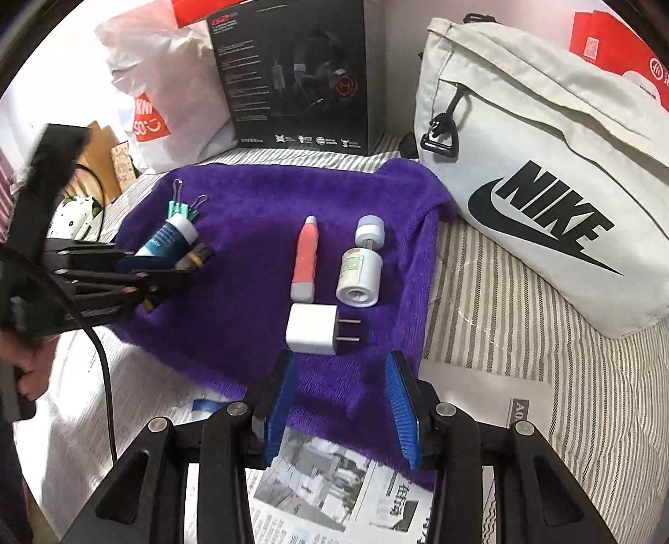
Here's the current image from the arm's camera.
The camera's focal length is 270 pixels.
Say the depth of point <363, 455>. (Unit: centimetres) 13.3
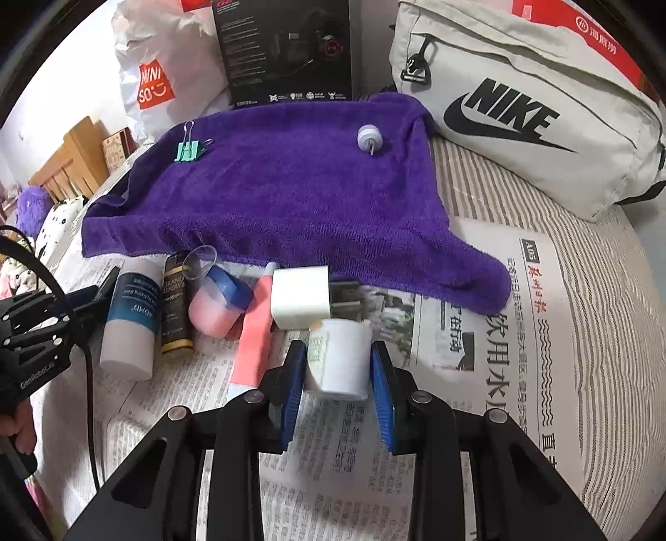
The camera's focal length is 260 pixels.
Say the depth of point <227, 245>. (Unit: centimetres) 14.7
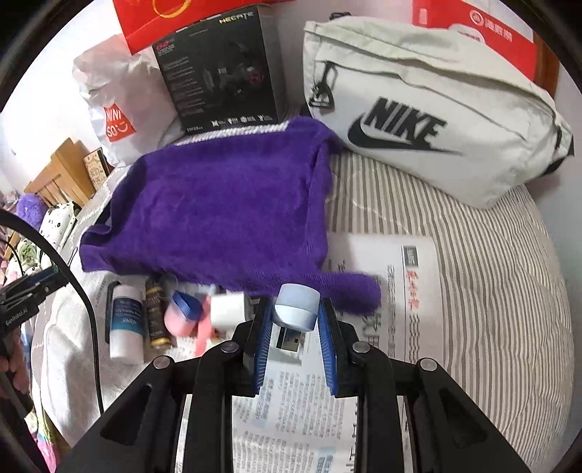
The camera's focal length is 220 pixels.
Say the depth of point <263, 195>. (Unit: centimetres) 25.2
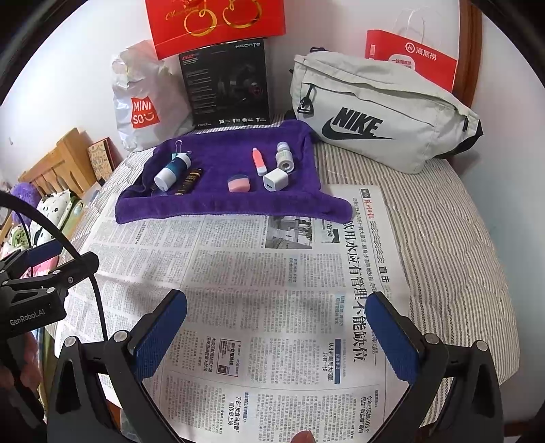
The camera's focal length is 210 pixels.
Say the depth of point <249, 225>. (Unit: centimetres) 29.2
